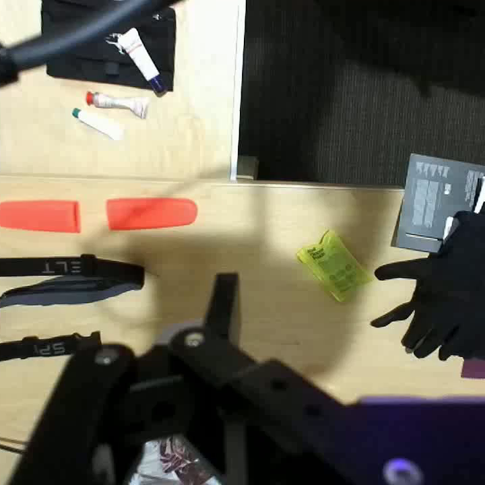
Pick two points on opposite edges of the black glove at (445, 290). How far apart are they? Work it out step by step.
Real size ~ 16.9 cm
Edge pixels: (443, 360), (447, 238)
Apparent size = sqrt((447 - 443)**2 + (360 - 238)**2) = 122 px
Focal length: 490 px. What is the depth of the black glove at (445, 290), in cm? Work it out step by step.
Depth = focal length * real size / apparent size = 490 * 16.9 / 122 = 67.9 cm
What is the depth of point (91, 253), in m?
0.68
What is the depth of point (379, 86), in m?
1.37
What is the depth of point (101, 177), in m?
0.65
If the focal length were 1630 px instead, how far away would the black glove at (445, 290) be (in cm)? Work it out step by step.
Depth = focal length * real size / apparent size = 1630 * 16.9 / 122 = 225.8 cm
